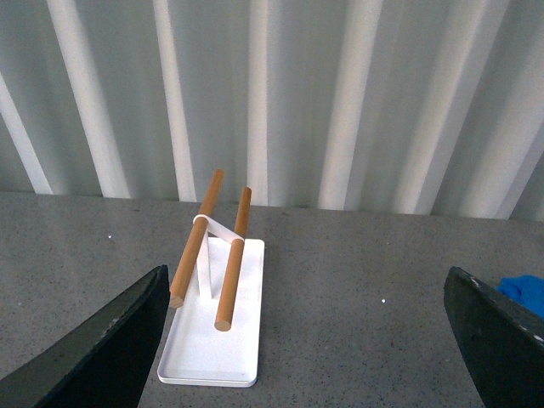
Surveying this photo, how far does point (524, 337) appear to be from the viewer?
7.1 centimetres

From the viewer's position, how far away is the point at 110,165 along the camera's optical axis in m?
0.641

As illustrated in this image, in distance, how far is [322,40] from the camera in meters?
0.535

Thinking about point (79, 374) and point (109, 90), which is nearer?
point (79, 374)

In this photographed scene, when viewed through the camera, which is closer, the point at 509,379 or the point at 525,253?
the point at 509,379

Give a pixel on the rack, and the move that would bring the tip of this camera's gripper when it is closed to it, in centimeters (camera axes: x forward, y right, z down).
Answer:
[213, 348], offset (30.0, -7.8, 14.5)

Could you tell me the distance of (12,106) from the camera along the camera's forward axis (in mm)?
573

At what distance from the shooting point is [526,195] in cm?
67.3

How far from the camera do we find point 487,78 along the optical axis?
22.03 inches

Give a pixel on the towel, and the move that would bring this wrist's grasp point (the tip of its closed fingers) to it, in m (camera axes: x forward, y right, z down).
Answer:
(526,293), offset (0.376, 0.353, 0.099)

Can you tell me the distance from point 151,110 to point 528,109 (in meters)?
0.651

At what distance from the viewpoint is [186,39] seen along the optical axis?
0.513 m

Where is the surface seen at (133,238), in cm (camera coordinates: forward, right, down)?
(57.6, -23.4, 5.0)

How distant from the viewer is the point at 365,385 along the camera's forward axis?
372 millimetres

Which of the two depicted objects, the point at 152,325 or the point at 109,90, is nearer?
the point at 152,325

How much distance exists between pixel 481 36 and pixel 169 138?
53.6 centimetres

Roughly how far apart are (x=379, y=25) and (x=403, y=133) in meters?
0.199

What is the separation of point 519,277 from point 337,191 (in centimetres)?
32.3

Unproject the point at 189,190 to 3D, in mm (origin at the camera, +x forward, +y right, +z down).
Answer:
(675, -164, -36)
